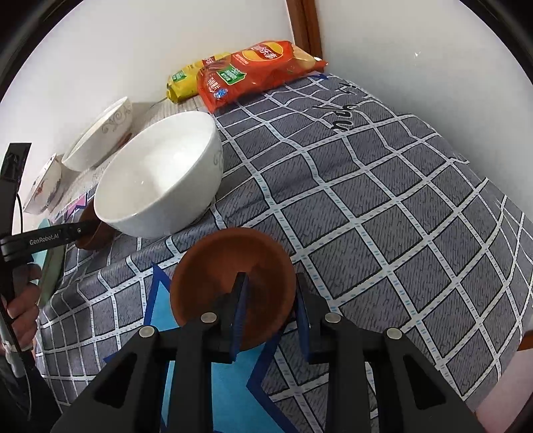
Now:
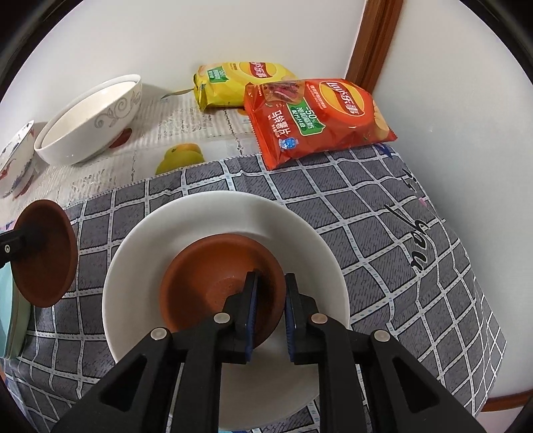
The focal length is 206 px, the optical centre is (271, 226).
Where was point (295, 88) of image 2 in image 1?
[223, 60]
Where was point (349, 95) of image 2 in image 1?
[268, 48]
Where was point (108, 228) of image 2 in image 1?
hidden
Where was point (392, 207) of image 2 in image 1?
[320, 105]
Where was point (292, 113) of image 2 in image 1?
[221, 75]
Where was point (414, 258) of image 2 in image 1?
[335, 124]
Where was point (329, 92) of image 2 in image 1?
[250, 52]
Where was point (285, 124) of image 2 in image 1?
[216, 83]
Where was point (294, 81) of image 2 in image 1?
[223, 57]
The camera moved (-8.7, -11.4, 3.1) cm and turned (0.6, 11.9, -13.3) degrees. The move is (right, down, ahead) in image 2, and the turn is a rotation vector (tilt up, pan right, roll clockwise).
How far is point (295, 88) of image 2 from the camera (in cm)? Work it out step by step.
Match in image 1: (223, 60)
Lens distortion: too large to triangulate
Depth ≈ 19.2 cm
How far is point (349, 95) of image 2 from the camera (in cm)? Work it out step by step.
Match in image 1: (268, 48)
Lens distortion: too large to triangulate
Depth ≈ 20.6 cm
